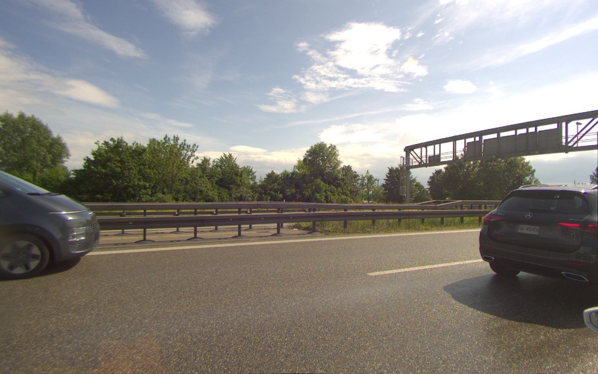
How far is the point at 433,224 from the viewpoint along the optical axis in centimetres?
1300

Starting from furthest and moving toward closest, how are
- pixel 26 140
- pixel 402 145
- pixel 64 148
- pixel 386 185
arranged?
pixel 386 185, pixel 402 145, pixel 64 148, pixel 26 140

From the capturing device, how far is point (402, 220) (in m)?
12.8

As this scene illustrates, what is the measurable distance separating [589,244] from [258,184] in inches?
1429

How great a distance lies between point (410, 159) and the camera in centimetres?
4140

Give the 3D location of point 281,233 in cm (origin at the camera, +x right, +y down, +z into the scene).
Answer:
(-66, 139, 1005)

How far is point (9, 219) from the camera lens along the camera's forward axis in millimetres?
4795

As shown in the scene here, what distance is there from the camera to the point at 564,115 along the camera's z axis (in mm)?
25445

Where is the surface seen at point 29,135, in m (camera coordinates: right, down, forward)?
(-26.02, -4.92, 29.35)

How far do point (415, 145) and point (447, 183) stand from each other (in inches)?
683

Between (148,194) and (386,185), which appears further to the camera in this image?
(386,185)

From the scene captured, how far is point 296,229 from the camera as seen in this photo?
11222 mm

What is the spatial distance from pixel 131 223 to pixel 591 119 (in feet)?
108

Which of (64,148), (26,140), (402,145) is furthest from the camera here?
(402,145)

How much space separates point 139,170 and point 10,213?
2833 centimetres

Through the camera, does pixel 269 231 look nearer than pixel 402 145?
Yes

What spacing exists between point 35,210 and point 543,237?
311 inches

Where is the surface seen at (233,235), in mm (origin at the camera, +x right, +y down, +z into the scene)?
(-2077, 1361, 9409)

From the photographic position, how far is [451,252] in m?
7.24

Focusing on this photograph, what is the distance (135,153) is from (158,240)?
26.5 meters

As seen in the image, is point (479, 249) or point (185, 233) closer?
point (479, 249)

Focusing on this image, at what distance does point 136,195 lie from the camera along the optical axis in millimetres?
30328

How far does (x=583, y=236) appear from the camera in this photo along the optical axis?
3855mm
